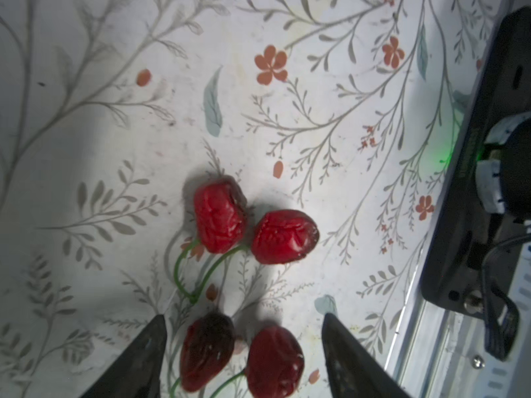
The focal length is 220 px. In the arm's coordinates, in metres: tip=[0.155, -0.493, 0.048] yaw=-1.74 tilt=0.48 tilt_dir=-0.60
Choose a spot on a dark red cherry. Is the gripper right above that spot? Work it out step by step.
Dark red cherry: at (206, 352)
Spot straight below the gripper: (229, 296)
Gap right in the picture ≈ -0.014 m
Gap up in the picture ≈ -0.012 m
Picture right, in the arm's axes = (cos(yaw), sin(yaw)) = (cos(-1.74), sin(-1.74)) = (-0.168, -0.986)
Picture up, in the arm's axes = (-sin(yaw), cos(yaw)) = (0.986, -0.168)
Move = gap right × picture right + gap up × picture up = -0.014 × (-0.168, -0.986) + (-0.012) × (0.986, -0.168) = (-0.009, 0.016) m
Target = tip + move = (0.155, -0.493) + (-0.009, 0.016) = (0.146, -0.477) m
Distance to move = √((-0.009)² + 0.016²) = 0.018 m
Lined up (within 0.02 m)? 0.018 < 0.02, so yes
